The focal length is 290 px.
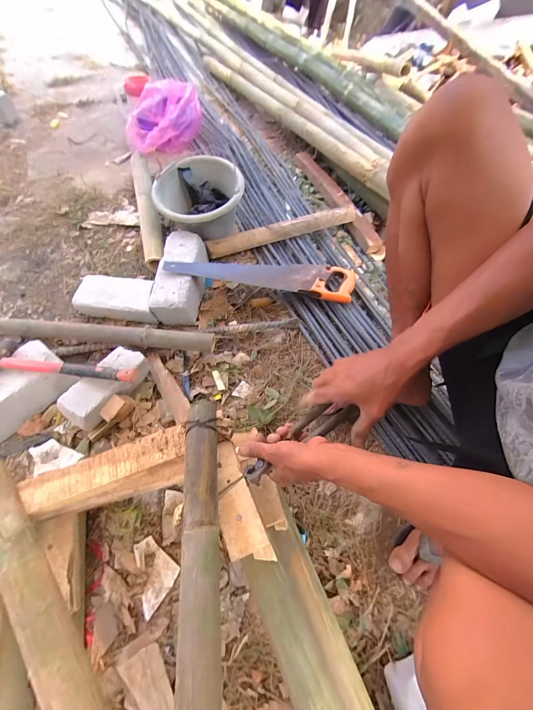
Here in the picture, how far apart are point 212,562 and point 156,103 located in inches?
59.19

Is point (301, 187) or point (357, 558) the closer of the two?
point (357, 558)

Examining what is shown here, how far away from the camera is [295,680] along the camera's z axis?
1.198 feet

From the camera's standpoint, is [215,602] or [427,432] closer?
[215,602]

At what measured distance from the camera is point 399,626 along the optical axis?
1.646 ft

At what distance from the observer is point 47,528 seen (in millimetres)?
484

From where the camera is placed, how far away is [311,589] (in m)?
0.478

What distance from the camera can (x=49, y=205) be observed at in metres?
1.011

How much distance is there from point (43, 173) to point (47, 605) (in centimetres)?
136.8

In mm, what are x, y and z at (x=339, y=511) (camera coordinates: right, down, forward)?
(142, 302, 569)

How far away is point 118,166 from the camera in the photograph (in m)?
1.172

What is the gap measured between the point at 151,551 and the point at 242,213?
95.8cm

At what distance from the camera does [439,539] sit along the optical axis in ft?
0.939

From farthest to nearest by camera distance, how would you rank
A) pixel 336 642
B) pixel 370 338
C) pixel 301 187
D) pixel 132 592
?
pixel 301 187
pixel 370 338
pixel 132 592
pixel 336 642

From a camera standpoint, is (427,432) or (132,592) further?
(427,432)

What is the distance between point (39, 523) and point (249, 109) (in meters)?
1.770

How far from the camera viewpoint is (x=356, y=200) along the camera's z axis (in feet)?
3.605

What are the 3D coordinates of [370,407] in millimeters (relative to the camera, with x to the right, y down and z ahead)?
(142, 71, 402)

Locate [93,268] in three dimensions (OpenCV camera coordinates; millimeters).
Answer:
(-514, -257, 877)

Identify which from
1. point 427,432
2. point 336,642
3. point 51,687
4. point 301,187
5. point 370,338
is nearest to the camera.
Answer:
point 51,687

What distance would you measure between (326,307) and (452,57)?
4.922 feet

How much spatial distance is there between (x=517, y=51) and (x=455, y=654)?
2154mm

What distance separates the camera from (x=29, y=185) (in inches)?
42.06
